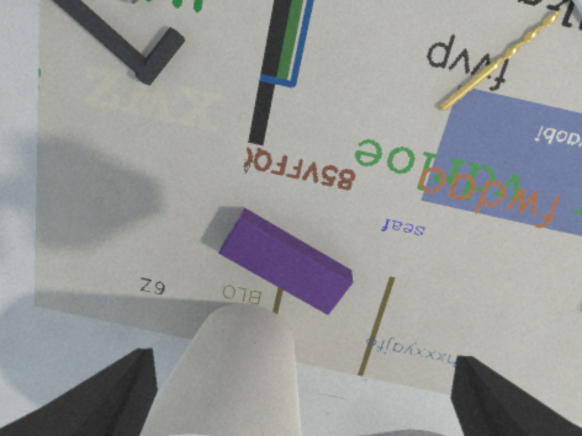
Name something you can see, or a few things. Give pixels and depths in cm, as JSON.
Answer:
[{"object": "block", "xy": [286, 261], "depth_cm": 23.4}, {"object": "hex key", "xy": [104, 30], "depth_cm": 20.6}, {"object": "cup", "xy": [227, 408], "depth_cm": 18.0}]

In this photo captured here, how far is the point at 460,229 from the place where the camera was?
237 mm

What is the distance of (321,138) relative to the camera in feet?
0.74

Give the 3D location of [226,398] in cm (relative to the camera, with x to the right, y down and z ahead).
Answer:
(-2.4, 6.7, 18.5)

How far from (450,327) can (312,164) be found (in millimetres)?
114

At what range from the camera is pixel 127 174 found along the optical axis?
0.780ft

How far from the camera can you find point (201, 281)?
10.15 inches

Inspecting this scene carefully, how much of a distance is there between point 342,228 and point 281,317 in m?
0.06

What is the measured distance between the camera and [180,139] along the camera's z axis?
0.752 feet

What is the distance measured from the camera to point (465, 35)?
203 millimetres

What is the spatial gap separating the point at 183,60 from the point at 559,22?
0.16 meters

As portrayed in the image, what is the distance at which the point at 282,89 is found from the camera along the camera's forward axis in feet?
0.71

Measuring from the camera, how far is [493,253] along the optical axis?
9.45 inches

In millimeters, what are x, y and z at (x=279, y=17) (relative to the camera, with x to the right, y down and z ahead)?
(-5, -85, 206)
